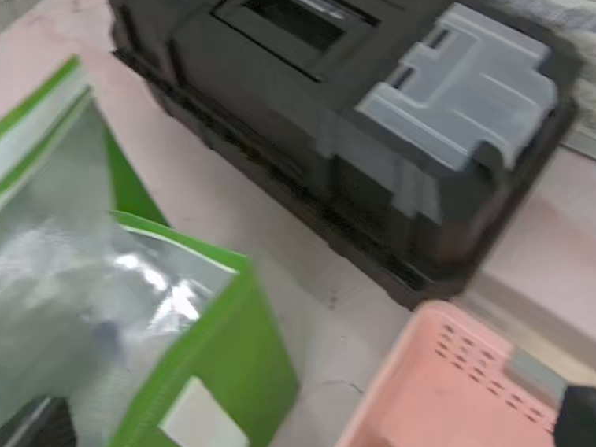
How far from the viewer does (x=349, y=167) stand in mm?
367

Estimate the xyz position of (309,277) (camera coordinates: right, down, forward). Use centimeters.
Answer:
(1.1, 4.2, 50.8)

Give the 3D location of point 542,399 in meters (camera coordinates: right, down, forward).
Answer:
(0.169, 0.108, 0.386)

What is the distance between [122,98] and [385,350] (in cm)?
40.5

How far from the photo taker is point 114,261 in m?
0.327

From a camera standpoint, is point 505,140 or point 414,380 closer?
point 505,140

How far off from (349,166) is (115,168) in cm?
15.3

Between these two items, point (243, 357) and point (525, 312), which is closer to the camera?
point (243, 357)

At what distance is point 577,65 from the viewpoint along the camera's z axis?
0.375m

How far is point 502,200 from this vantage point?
0.373 m

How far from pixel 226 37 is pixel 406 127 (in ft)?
0.536

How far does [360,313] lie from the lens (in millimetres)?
489

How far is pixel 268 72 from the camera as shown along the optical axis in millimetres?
386

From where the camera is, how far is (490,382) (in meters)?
0.421

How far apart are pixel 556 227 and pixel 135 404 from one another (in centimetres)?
41.6

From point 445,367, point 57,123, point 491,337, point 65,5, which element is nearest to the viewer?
point 57,123

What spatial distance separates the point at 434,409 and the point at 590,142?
310mm

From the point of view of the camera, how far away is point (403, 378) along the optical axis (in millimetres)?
449

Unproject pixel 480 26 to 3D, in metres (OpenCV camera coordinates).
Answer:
(0.140, -0.141, 0.384)

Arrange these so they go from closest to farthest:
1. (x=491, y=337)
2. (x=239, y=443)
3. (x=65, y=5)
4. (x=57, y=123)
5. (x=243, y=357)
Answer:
(x=57, y=123) < (x=243, y=357) < (x=239, y=443) < (x=491, y=337) < (x=65, y=5)

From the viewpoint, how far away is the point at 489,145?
33.6 cm

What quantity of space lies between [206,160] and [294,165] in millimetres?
182

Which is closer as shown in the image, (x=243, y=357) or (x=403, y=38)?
(x=243, y=357)
